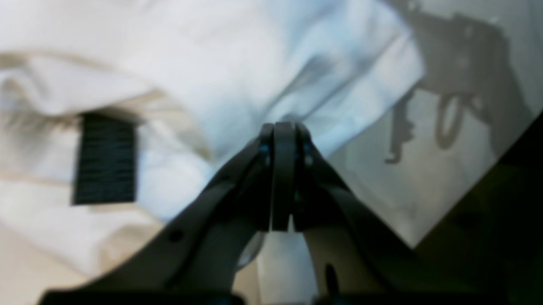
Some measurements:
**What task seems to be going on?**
Handling or folding cloth

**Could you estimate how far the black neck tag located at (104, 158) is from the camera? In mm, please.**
131 mm

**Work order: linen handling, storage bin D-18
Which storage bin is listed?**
The storage bin listed is D-18.

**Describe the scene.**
A black gripper reaches over rumpled white fabric lying on a pale surface. A dark rectangular patch shows on the fabric to the left, and shadows or reflections fall on the surface to the right. The picture is rather blurry, and the lower right corner is dark.

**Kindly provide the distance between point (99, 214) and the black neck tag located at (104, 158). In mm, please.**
29 mm

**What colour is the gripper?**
The gripper is black.

